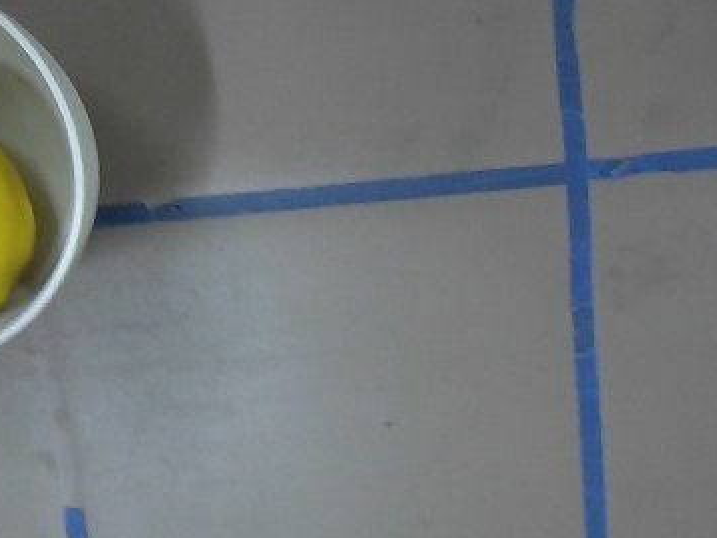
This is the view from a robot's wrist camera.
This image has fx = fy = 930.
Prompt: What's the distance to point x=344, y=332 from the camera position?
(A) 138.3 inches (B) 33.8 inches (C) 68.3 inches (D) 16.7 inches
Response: D

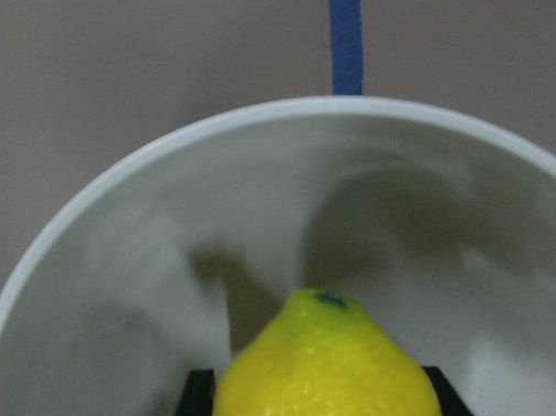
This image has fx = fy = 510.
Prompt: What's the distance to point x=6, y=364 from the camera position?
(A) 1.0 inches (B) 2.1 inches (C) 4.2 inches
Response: C

